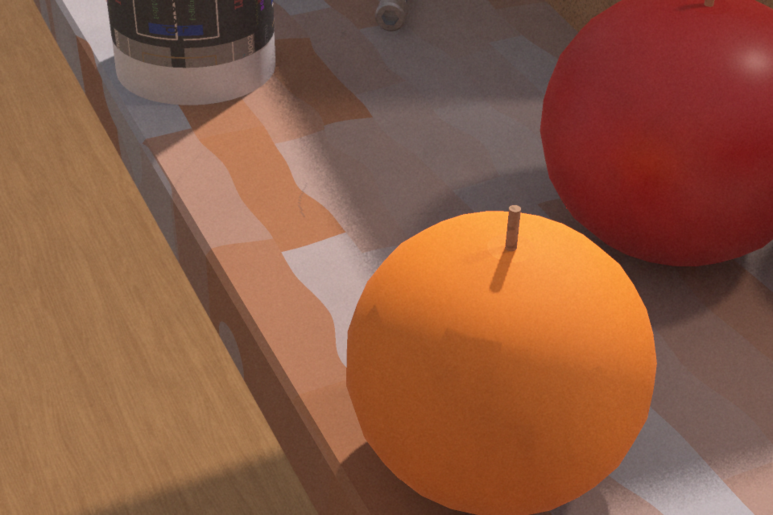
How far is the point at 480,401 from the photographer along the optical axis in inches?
9.38

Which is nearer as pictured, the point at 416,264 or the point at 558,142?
the point at 416,264

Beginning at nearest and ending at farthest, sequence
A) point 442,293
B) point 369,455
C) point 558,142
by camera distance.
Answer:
point 442,293 → point 369,455 → point 558,142

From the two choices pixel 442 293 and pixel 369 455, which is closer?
pixel 442 293

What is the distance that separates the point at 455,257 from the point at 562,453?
1.82 inches

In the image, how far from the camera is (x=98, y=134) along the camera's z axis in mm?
2012

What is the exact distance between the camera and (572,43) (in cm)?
34.2

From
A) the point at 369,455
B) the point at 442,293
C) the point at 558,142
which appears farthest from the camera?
the point at 558,142

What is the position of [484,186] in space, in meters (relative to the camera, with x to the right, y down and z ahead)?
(0.032, -0.023, 0.388)

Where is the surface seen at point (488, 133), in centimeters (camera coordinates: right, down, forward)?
(3.6, -4.3, 41.5)

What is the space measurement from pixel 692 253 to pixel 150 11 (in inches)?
7.88

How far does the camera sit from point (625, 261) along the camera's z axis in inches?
14.06

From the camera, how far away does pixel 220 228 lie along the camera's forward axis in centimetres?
36.6

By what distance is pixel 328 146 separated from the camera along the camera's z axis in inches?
15.97

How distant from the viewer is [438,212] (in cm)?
37.6

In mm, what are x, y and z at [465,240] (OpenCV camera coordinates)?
(17, -4, 256)

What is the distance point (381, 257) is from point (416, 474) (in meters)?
0.113

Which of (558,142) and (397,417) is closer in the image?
(397,417)

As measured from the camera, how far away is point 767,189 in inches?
12.32

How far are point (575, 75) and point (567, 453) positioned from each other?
125mm

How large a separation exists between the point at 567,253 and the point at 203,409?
128.2 centimetres

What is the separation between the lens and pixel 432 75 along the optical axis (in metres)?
0.448

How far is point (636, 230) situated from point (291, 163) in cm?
12.5
